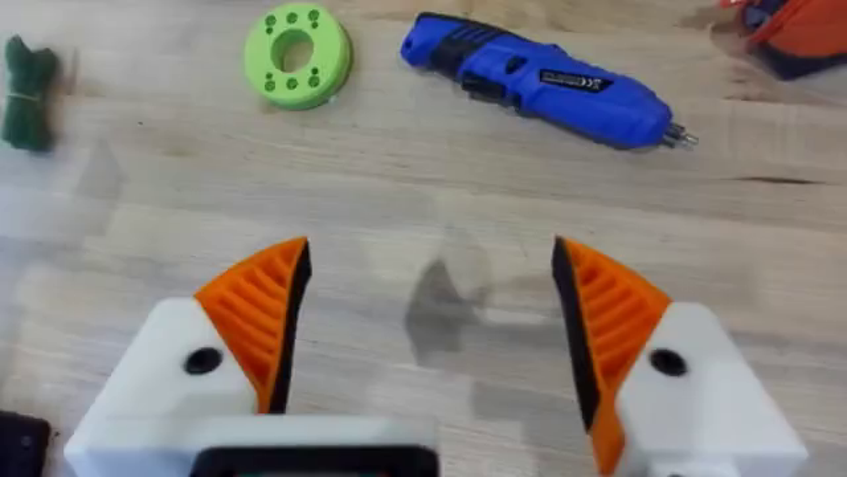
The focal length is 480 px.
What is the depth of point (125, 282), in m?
0.422
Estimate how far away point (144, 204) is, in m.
0.427
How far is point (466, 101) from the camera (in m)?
0.394
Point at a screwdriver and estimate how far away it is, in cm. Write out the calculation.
Location: (543, 86)
Edges: (408, 33), (684, 132)
Apparent span = sqrt((684 - 408)^2 + (132 - 33)^2) = 293 px
Physical span ≈ 22.1 cm
Distance = focal length * physical span / apparent span = 480 * 22.1 / 293 = 36.2 cm
